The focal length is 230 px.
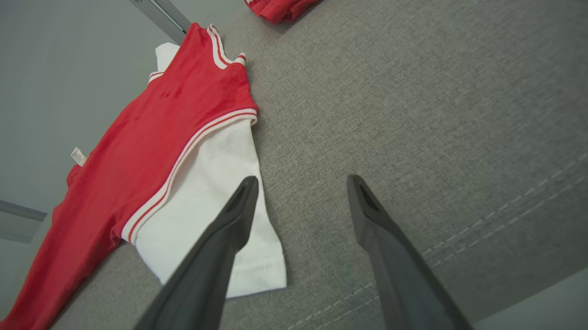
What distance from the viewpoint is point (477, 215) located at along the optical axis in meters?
0.099

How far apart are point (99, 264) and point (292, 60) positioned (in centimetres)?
27.1

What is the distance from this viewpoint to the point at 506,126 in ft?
0.335

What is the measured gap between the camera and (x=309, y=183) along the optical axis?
0.449 feet

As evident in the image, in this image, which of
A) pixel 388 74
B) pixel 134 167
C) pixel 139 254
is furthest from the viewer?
pixel 134 167

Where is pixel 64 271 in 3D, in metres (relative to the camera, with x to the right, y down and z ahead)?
(-0.252, 0.119, 0.233)

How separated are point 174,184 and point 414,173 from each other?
6.60 inches

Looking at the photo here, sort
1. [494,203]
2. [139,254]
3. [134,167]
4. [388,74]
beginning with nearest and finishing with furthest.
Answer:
1. [494,203]
2. [388,74]
3. [139,254]
4. [134,167]

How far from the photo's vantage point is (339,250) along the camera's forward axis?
0.121m

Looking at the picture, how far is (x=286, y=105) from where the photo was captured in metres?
0.168

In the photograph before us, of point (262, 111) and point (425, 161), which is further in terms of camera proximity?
point (262, 111)

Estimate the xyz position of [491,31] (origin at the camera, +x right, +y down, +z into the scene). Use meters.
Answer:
(0.107, -0.071, 0.117)

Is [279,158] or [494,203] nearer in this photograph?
[494,203]

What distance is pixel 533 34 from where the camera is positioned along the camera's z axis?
0.352 ft

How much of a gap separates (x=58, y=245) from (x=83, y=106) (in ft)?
1.870

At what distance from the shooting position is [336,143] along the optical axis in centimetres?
13.7

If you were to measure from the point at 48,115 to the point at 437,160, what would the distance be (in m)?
0.950

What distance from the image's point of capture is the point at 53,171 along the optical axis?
74.2 centimetres

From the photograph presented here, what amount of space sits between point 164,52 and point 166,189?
0.306 m

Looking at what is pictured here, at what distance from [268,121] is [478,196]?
5.24 inches

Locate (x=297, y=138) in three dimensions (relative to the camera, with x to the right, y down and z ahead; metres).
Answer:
(0.003, -0.017, 0.151)

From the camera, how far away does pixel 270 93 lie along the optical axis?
0.599ft

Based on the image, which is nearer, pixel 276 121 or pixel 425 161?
pixel 425 161
